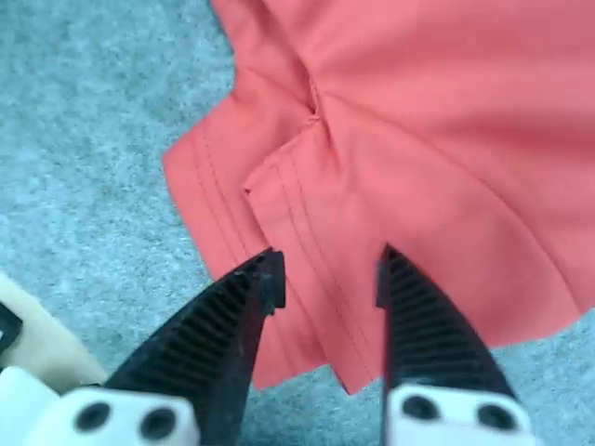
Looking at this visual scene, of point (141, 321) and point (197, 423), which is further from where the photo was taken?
point (141, 321)

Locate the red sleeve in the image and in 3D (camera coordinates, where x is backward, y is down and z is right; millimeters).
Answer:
[390,186], at (-153, -11, 36)

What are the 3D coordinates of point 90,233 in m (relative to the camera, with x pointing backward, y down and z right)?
(-0.154, 0.006, -0.073)

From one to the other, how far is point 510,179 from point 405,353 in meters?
0.095

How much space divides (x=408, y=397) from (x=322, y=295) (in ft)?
0.311

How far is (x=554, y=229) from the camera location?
0.156 m

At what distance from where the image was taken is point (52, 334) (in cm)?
17.1

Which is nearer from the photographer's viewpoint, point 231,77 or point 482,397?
point 482,397

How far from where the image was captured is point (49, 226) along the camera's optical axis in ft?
0.496

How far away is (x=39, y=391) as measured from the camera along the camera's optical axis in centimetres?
13.6

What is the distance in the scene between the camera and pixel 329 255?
0.165 metres

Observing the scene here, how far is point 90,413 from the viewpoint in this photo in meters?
0.075

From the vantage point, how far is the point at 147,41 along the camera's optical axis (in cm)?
13.2

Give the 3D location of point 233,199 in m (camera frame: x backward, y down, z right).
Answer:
(-0.151, -0.006, -0.021)

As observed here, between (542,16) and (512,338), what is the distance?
0.393ft

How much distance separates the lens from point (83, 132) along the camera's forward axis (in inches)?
5.51

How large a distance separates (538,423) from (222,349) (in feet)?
0.695

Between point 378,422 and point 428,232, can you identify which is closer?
point 428,232
